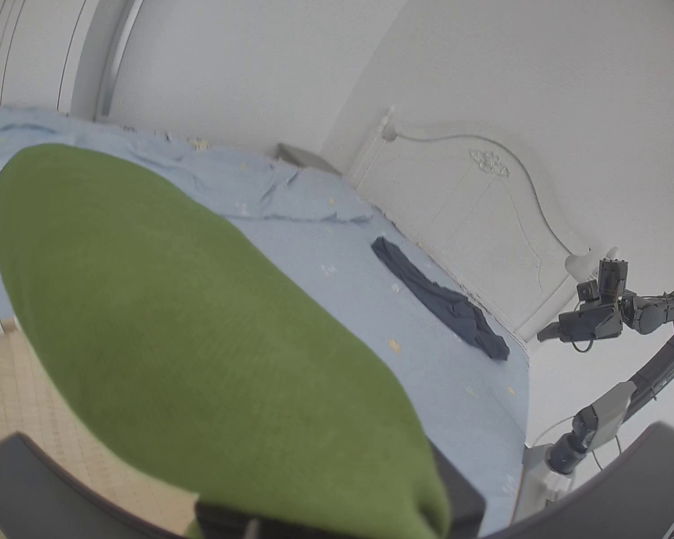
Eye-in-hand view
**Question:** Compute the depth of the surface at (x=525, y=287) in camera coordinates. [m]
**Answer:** Approximately 0.857 m

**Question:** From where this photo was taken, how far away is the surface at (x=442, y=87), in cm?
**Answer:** Approximately 102.1 cm

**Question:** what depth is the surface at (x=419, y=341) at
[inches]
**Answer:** Approximately 21.7 in

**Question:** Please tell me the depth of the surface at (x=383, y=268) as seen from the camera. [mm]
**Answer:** Approximately 767 mm

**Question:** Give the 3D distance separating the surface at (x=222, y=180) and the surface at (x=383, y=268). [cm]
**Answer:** Approximately 56.1 cm

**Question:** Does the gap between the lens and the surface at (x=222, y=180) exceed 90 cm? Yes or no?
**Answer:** No

